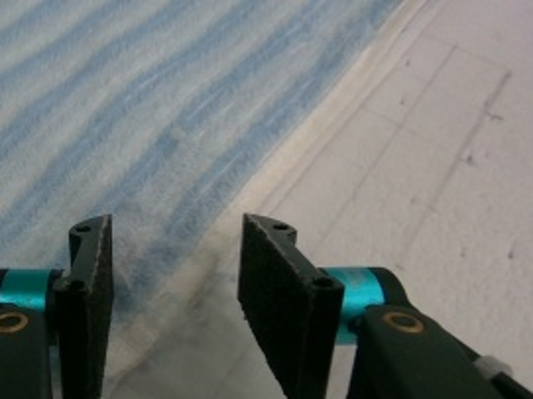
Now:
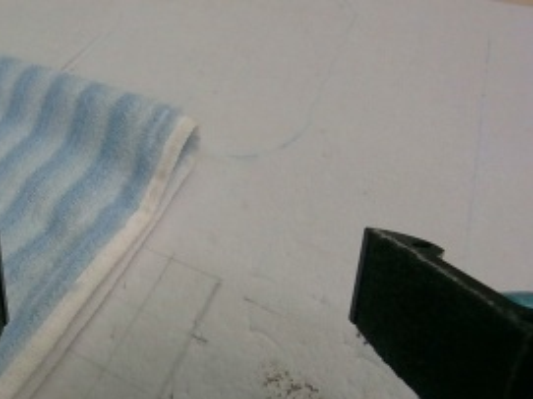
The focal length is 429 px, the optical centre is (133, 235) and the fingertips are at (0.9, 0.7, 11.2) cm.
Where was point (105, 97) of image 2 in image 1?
out of view
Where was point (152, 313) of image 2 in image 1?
[442, 88]
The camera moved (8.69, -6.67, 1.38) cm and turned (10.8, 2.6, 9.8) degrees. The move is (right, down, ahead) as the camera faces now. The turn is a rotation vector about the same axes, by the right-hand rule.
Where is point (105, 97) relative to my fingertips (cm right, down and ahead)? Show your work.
Same point in image 1: out of view, so can't triangulate
Estimated depth ≈ 18.7 cm
Right of the camera = (x - centre x) · depth / focal length = (105 - 133) · 18.7 / 429 = -1.2 cm
Down from the camera = (y - centre y) · depth / focal length = (97 - 235) · 18.7 / 429 = -6.0 cm
Offset = (right, down, depth) - fingertips = (-1.2, -6.0, 18.7) - (0.9, 0.7, 11.2) = (-2.1, -6.7, 7.5) cm
Between the fingers? no
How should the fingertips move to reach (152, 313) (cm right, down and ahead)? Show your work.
Same point in image 1: (442, 88)
Lens distortion: small
Corrected for the turn = (442, 88) rotated by (-10.8, -2.6, -9.8) degrees = (378, 132)
Parallax in x = 378 - 152 = 226 px
Pixels from centre = 378 - 133 = 245 px
Depth = (focal length · move right - pixels from centre · move ahead) / parallax = (429 · 8.69 - 245 · 1.38) / 226 = (3728.01 - 338.1) / 226 = 3389.91 / 226 = 15.0 cm
Right of the camera = (x - centre x) · depth / focal length = (152 - 133) · 15.0 / 429 = 0.7 cm
Down from the camera = (y - centre y) · depth / focal length = (313 - 235) · 15.0 / 429 = 2.7 cm
Offset = (right, down, depth) - fingertips = (0.7, 2.7, 15.0) - (0.9, 0.7, 11.2) = (-0.2, 2.0, 3.8) cm
Between the fingers? no
